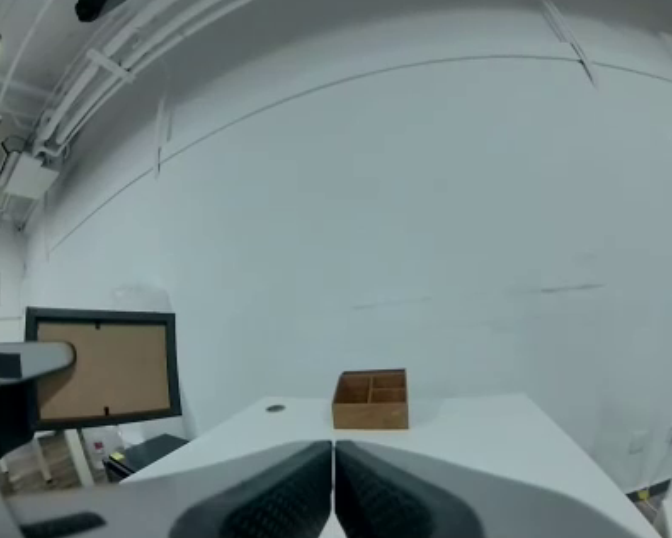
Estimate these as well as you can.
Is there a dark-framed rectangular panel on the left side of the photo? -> Yes, a brown panel with a dark frame is on the left.
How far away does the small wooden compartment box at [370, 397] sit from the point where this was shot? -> 23.6 inches
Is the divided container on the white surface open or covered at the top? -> It is open at the top, with its compartments showing.
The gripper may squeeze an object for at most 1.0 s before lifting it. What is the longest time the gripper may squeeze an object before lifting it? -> The gripper may squeeze for at most 1.0 s.
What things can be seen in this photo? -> There is a white table, a wooden box with compartments, a dark-framed brown panel, a white wall, pipes near the ceiling and the gripper's fingers.
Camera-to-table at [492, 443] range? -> 16.4 inches
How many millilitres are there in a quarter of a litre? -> There are 250 millilitres in a quarter of a litre.
